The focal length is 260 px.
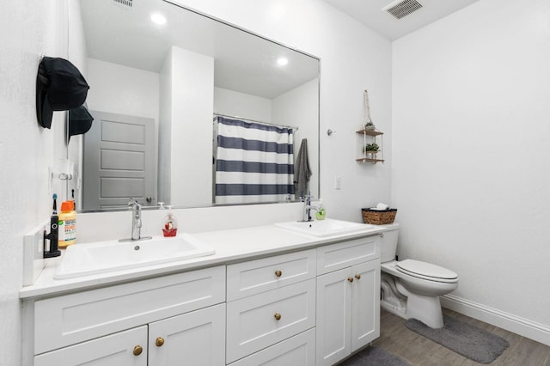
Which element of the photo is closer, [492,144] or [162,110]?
[162,110]

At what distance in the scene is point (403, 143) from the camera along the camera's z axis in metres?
2.83

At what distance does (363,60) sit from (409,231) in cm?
186

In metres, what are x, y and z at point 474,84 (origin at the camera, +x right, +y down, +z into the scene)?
(1.80, -0.88, 2.32)

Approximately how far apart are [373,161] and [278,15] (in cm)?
158

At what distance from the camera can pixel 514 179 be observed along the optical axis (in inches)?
81.8

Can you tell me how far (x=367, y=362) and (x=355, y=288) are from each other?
52 cm

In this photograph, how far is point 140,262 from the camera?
95 centimetres

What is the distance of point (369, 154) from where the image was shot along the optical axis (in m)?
2.64

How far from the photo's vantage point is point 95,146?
4.46 feet

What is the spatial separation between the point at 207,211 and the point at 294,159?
2.79 feet

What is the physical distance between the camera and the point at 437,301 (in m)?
2.11

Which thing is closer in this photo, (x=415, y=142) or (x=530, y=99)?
(x=530, y=99)

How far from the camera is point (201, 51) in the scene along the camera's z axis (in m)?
1.67

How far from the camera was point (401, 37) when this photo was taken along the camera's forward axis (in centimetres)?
288

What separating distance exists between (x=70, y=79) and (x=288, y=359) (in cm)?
158

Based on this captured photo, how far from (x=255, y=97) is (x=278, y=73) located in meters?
0.30

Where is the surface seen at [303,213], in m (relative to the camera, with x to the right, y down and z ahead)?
(0.24, 0.25, 2.14)

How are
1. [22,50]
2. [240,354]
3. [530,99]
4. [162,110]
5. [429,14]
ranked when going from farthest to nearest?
[429,14], [530,99], [162,110], [240,354], [22,50]

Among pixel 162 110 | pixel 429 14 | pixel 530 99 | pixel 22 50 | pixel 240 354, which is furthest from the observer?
pixel 429 14

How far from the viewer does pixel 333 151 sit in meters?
2.38

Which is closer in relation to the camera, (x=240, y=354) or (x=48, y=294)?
(x=48, y=294)

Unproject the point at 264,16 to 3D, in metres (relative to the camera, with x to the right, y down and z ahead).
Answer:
(-0.08, -1.25, 1.94)
